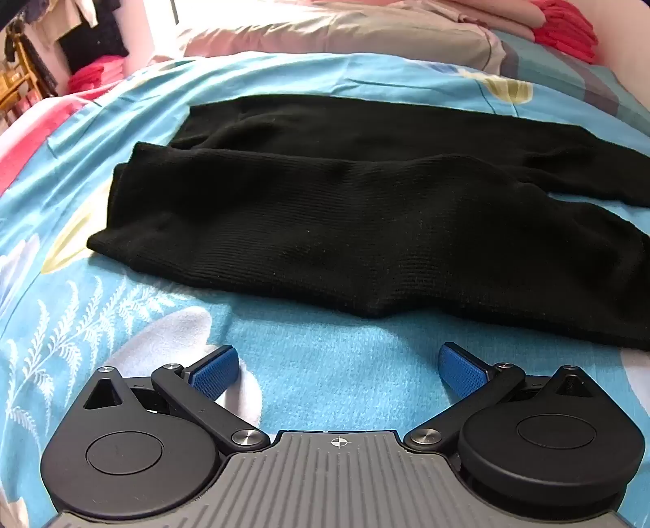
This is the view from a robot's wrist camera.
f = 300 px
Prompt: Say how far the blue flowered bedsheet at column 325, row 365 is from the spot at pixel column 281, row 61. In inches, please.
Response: It's about 15.9 in.

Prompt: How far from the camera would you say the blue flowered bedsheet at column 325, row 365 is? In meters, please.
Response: I'd estimate 0.143 m.

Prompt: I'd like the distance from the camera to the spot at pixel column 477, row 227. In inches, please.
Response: Its depth is about 6.1 in.

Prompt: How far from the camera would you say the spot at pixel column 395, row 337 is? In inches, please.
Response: I'd estimate 5.9 in.

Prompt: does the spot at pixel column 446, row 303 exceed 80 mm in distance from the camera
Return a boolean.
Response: True

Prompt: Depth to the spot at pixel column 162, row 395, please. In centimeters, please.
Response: Estimated at 8.1 cm.

